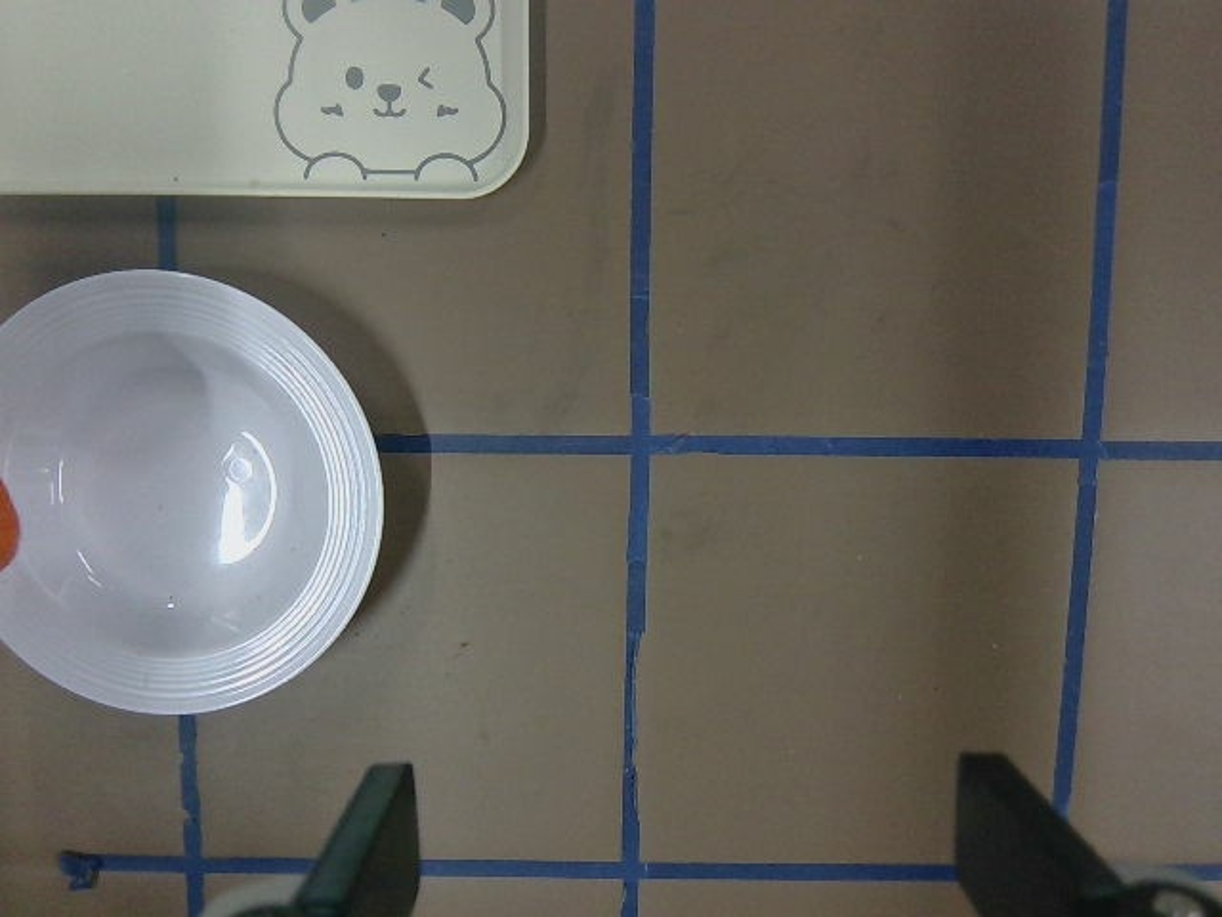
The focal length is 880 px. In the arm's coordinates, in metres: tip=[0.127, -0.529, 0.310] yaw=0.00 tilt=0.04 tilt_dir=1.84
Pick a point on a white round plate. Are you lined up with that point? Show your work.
White round plate: pixel (193, 478)
Going straight down, the gripper lands at: (646, 534)
Error right in the image ≈ -0.236 m
Error up in the image ≈ 0.034 m
Image right, in the arm's axes = (cos(yaw), sin(yaw)) = (cos(0.00), sin(0.00)) = (1.000, 0.000)
Image up, in the arm's axes = (-sin(yaw), cos(yaw)) = (0.000, 1.000)
Move = error right × image right + error up × image up = -0.236 × (1.000, 0.000) + 0.034 × (0.000, 1.000) = (-0.236, 0.034) m
Target = tip + move = (0.127, -0.529) + (-0.236, 0.034) = (-0.109, -0.495) m
Distance to move = √((-0.236)² + 0.034²) = 0.238 m
Lined up (within 0.02 m)? 0.238 ≥ 0.02, so no
